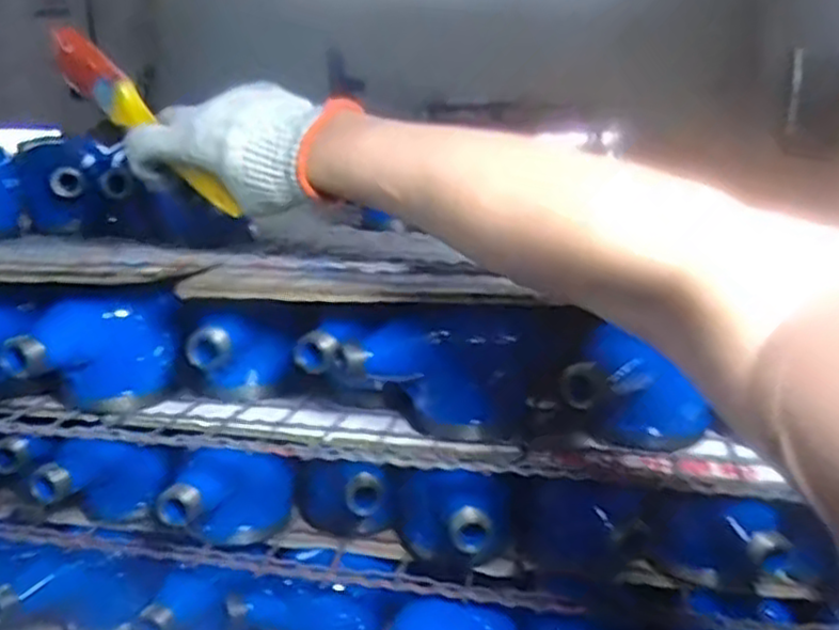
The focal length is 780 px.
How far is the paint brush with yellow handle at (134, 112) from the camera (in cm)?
50.3
